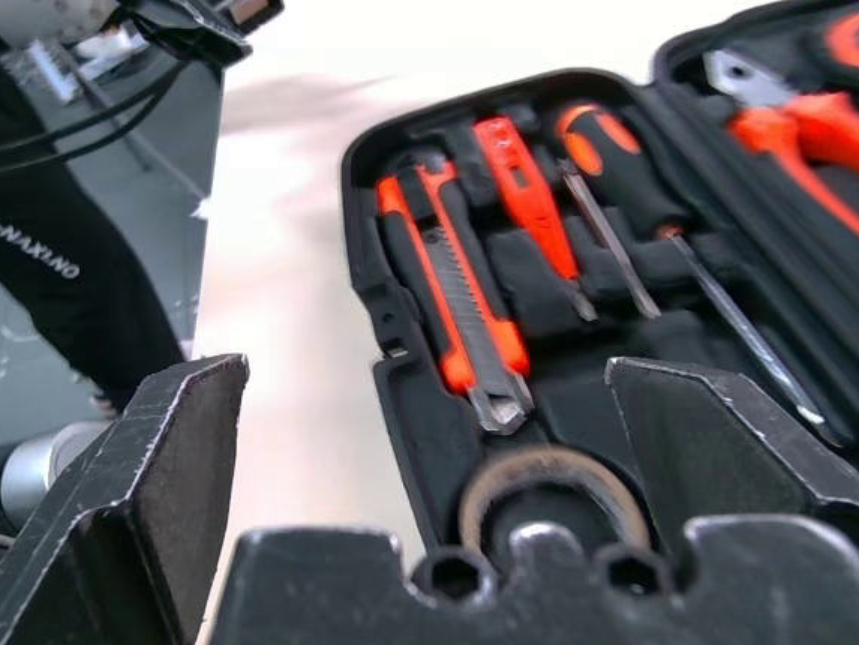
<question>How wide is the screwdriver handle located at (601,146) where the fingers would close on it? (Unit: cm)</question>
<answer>2.4 centimetres</answer>
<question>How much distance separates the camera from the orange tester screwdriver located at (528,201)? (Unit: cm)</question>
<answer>23.9 centimetres</answer>
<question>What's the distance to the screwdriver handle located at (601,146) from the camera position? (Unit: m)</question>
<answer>0.249 metres</answer>
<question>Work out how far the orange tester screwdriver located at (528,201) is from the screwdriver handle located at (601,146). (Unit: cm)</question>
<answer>4.4 centimetres</answer>
